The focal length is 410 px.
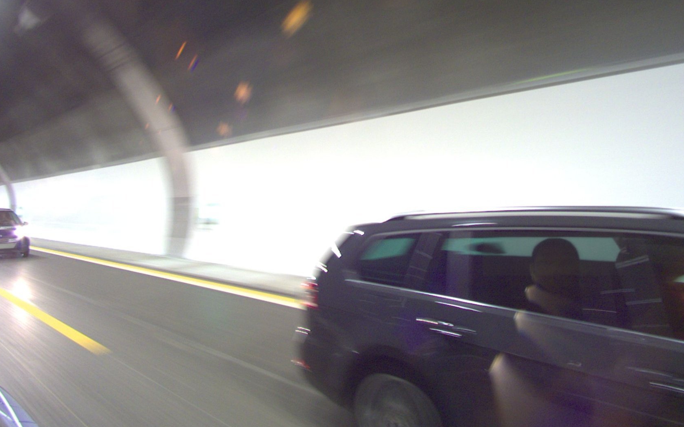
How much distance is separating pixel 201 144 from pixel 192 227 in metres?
2.42

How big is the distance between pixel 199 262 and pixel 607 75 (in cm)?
915

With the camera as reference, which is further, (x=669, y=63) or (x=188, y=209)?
(x=188, y=209)

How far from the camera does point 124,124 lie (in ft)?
41.9

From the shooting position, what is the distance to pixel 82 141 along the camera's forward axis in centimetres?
1540

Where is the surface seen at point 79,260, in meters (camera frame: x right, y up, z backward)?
(-7.44, -1.30, -11.35)

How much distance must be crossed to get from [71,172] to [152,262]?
34.6 feet

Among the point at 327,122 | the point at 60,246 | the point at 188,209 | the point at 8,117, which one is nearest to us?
the point at 327,122

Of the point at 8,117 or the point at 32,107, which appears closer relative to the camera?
the point at 32,107

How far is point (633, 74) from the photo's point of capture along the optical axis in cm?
495

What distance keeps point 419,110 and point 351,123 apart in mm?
1443

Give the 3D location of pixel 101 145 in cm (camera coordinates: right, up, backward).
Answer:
(-883, 243, -1464)

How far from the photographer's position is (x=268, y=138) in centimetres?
920

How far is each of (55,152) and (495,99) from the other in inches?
746

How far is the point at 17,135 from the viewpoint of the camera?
1878 centimetres

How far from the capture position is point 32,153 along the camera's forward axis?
19377 millimetres

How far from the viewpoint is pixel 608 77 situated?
5117 mm

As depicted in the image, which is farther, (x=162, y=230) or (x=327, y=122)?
(x=162, y=230)

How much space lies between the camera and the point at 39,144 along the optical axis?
17992mm

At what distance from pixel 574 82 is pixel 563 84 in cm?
13

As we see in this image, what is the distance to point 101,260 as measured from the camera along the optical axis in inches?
445

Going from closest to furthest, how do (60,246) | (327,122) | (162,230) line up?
(327,122)
(162,230)
(60,246)

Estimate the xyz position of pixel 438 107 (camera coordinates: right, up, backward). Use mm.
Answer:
(1536, 1649, -6536)
